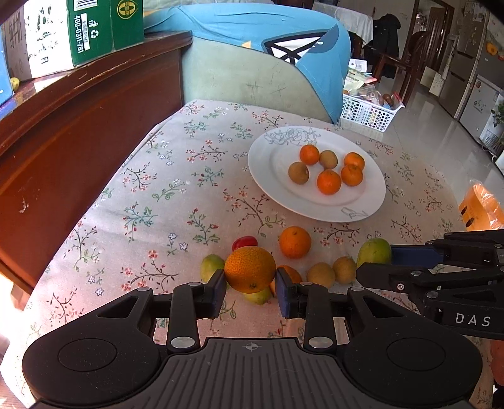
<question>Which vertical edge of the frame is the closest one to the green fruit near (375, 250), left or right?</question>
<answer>right</answer>
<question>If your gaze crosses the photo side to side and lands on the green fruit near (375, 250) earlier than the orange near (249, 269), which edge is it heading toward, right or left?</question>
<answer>left</answer>
